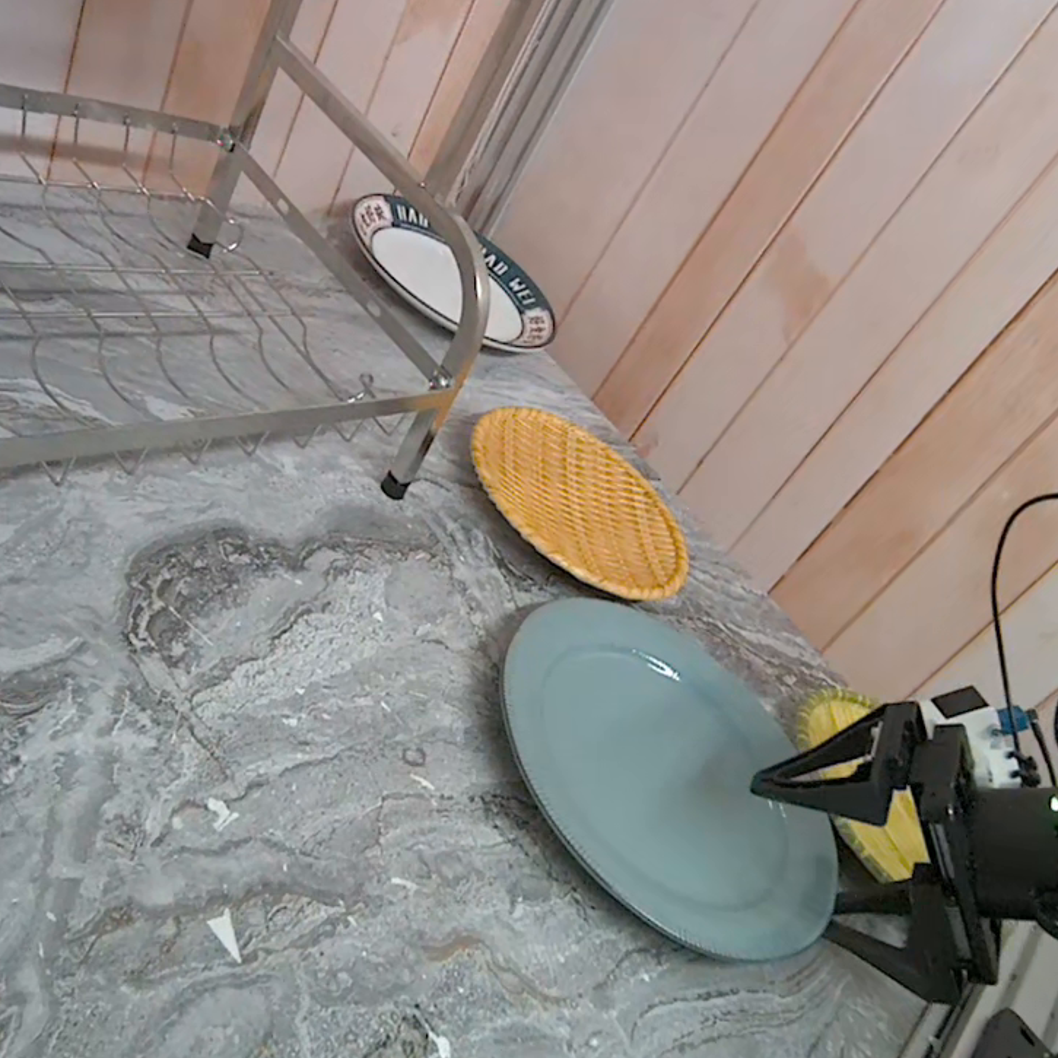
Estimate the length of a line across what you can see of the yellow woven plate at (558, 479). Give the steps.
Real size ≈ 17.5 cm
Edges: (484, 416), (675, 591)
Size in pixels = sqrt((675 - 484)^2 + (591 - 416)^2) = 259 px
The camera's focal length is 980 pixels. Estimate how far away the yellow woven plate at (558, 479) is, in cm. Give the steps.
Distance from the camera = focal length * real size / size in pixels = 980 * 17.5 / 259 = 66.2 cm
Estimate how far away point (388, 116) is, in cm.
83.9
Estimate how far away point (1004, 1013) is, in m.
0.557
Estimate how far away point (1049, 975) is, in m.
0.624
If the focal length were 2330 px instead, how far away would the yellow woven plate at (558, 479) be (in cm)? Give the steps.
Distance from the camera = focal length * real size / size in pixels = 2330 * 17.5 / 259 = 157.4 cm
